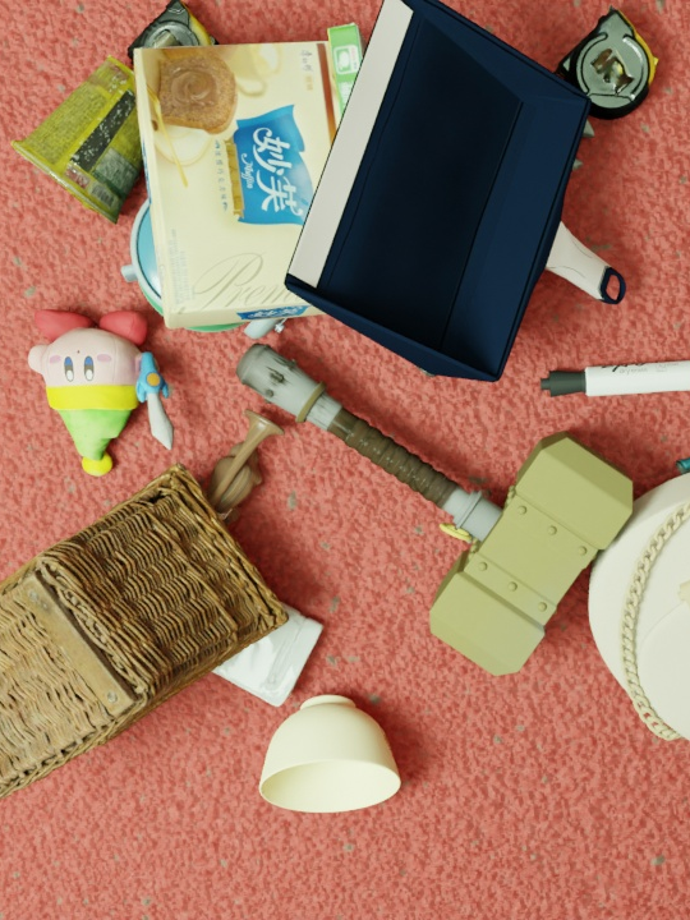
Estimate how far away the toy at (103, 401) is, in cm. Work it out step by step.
Opposite edges: (104, 315), (104, 475)
Real size ≈ 13.6 cm
Apparent size = 475 - 315 = 160 px
Focal length ≈ 1170 px
Depth = focal length · real size / apparent size = 1170 · 13.6 / 160 = 99.5 cm
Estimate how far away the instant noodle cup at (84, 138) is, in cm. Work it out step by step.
Opposite edges: (131, 69), (48, 175)
Real size ≈ 11.0 cm
Apparent size = √((131 - 48)² + (175 - 69)²) = 135 px
Depth = focal length · real size / apparent size = 1170 · 11.0 / 135 = 95.3 cm
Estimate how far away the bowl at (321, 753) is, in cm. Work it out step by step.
Opposite edges: (258, 783), (400, 783)
Real size ≈ 12.1 cm
Apparent size = 400 - 258 = 142 px
Depth = focal length · real size / apparent size = 1170 · 12.1 / 142 = 99.7 cm
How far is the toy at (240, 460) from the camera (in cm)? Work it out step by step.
Opposite edges: (268, 419), (215, 513)
Real size ≈ 9.2 cm
Apparent size = √((268 - 215)² + (513 - 419)²) = 108 px
Depth = focal length · real size / apparent size = 1170 · 9.2 / 108 = 99.7 cm
